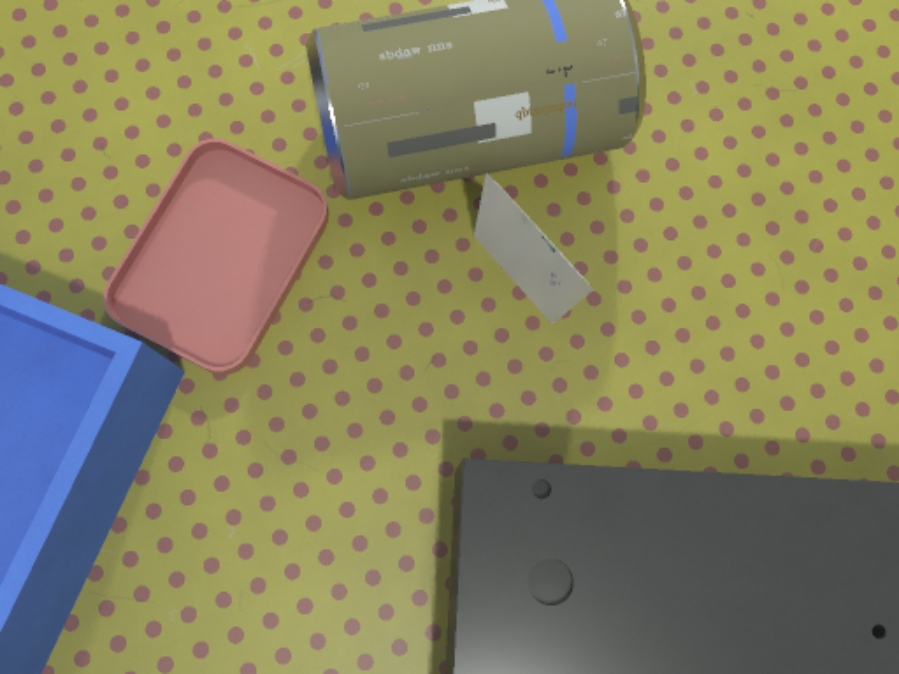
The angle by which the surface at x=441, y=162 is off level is 73 deg.
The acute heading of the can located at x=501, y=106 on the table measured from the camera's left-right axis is 12 deg.
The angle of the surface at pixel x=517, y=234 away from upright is 0 deg.
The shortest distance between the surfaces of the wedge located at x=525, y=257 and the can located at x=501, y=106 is 0.4 inches.
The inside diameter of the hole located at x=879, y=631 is 0.2 inches.
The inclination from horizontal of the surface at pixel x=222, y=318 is 0 deg.
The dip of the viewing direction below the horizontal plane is 78 deg.
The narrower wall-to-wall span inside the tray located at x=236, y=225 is 2.4 inches.
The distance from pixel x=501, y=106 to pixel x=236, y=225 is 4.9 inches.
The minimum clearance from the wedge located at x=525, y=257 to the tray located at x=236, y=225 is 2.4 inches.
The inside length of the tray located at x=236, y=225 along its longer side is 3.3 inches.
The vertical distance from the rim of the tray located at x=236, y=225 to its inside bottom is 0.3 inches.
